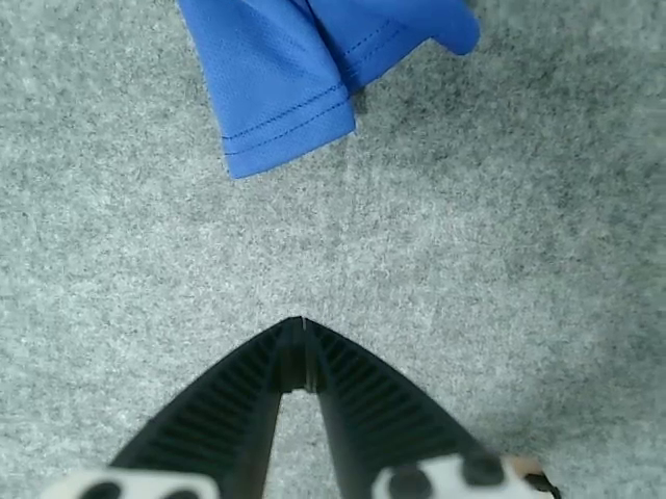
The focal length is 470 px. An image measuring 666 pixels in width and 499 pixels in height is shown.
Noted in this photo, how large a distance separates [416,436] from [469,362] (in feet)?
0.503

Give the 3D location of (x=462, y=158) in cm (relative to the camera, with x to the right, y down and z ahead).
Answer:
(5.7, -4.0, 20.4)

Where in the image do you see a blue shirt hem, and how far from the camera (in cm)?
(286,78), 17.7 cm

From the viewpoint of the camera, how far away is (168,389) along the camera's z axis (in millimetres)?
243

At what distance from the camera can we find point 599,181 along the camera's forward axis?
206 millimetres

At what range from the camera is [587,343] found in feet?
0.749

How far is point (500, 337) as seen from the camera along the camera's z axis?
0.228 meters

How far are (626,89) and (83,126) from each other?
0.230 m

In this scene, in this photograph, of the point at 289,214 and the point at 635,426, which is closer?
the point at 289,214

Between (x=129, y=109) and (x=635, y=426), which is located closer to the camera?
(x=129, y=109)

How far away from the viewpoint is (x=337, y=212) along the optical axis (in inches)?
8.36

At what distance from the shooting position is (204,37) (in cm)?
16.8

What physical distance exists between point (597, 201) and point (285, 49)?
0.488 ft

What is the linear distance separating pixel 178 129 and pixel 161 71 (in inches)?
0.94

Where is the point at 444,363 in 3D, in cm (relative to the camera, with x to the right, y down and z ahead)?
(5.6, 5.5, 23.1)

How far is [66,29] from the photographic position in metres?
0.193

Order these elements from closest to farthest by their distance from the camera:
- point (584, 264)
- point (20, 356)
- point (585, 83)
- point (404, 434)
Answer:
point (404, 434) < point (585, 83) < point (584, 264) < point (20, 356)

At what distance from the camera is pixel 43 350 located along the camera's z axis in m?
0.238
